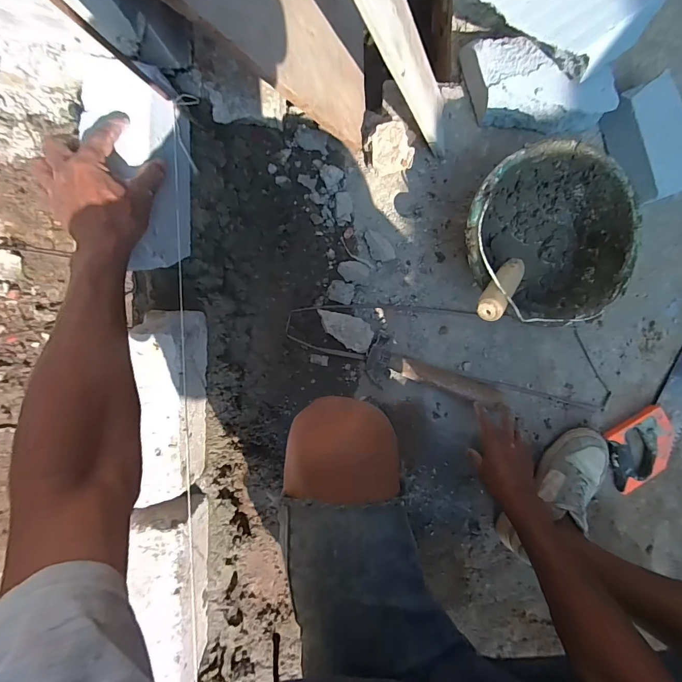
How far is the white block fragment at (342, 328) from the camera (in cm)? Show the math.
Endpoints: (318, 315), (374, 332)
Actual size ≈ 10.3 cm
Apparent size = sqrt((374 - 318)^2 + (332 - 315)^2) = 59 px
Focal length ≈ 370 px
Depth = focal length * actual size / apparent size = 370 * 10.3 / 59 = 64.6 cm
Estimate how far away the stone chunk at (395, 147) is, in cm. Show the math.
Endpoints: (392, 119), (392, 175)
Actual size ≈ 9.4 cm
Apparent size = 175 - 119 = 56 px
Depth = focal length * actual size / apparent size = 370 * 9.4 / 56 = 62.1 cm
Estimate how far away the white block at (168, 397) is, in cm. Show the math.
Endpoints: (168, 311), (168, 501)
Actual size ≈ 26.7 cm
Apparent size = 501 - 311 = 190 px
Depth = focal length * actual size / apparent size = 370 * 26.7 / 190 = 52.0 cm
